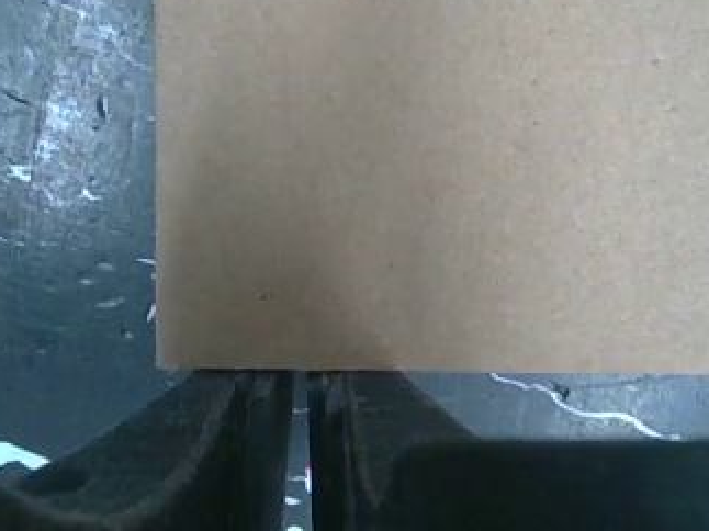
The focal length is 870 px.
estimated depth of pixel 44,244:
16 centimeters
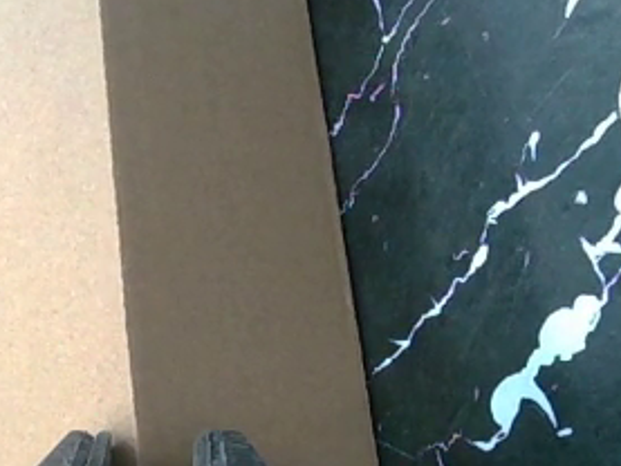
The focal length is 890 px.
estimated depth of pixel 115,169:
16 centimeters
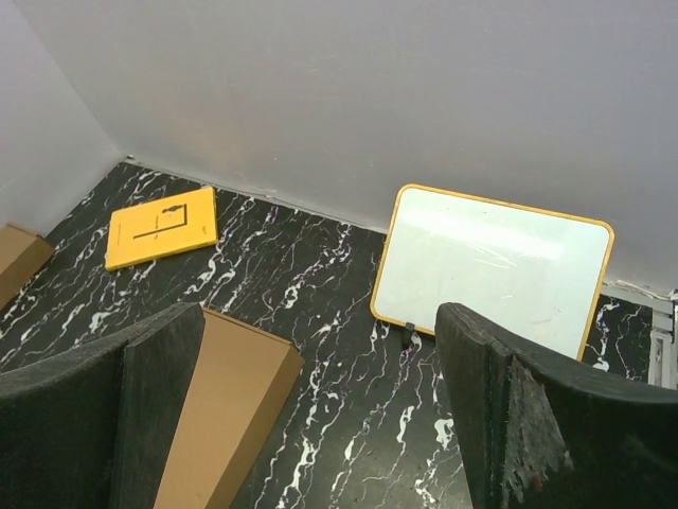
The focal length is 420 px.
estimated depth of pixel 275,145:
75 centimeters
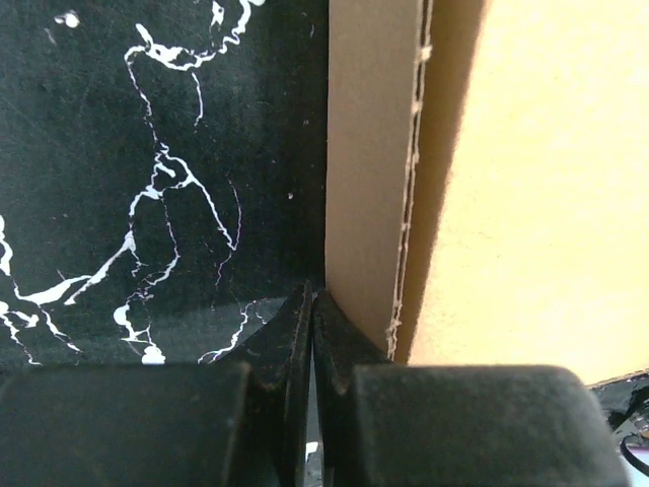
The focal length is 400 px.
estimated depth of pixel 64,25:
9 centimeters
